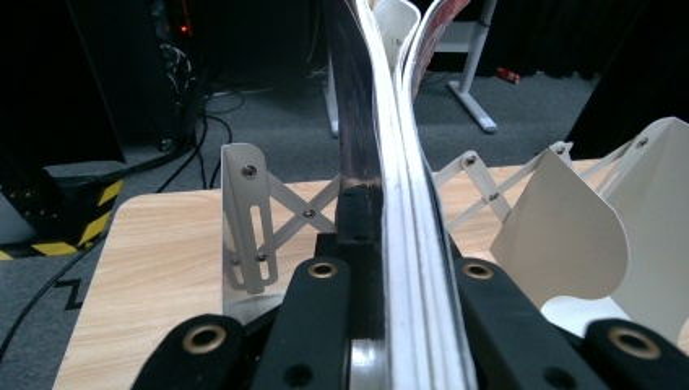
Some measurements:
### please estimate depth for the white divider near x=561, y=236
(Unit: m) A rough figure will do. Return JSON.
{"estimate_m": 0.26}

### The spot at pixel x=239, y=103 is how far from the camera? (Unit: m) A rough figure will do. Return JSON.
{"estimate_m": 1.73}

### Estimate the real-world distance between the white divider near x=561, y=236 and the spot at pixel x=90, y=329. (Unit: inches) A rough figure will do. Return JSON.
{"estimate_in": 15}

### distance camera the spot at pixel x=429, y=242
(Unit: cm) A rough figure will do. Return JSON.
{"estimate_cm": 7}

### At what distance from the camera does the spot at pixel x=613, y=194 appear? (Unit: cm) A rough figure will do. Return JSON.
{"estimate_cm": 32}

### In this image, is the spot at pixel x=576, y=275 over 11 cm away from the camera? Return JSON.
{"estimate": true}

